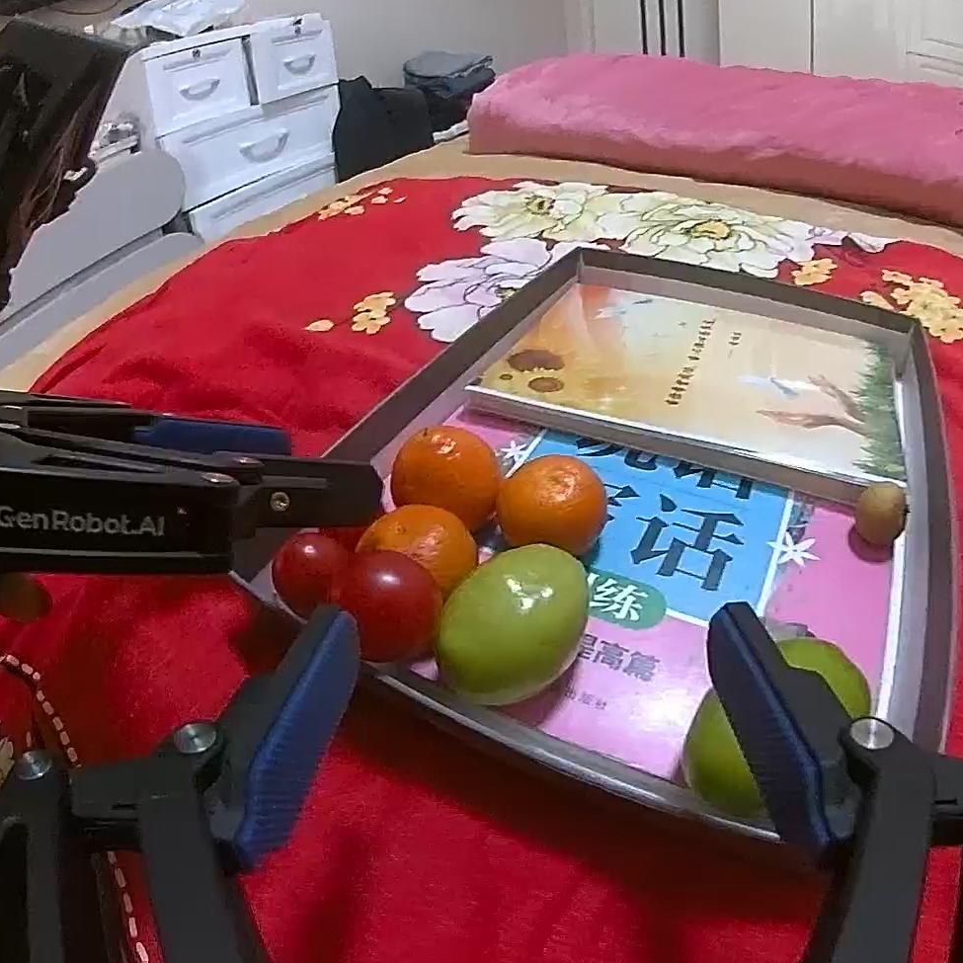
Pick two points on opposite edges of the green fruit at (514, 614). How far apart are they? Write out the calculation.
Physical size ~ 4.9 cm
Opposite edges: (491, 707), (532, 543)
Size in the image = sqrt((532 - 491)**2 + (707 - 543)**2) = 169 px
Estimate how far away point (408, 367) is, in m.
0.31
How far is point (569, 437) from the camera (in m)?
0.27
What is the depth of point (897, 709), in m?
0.15
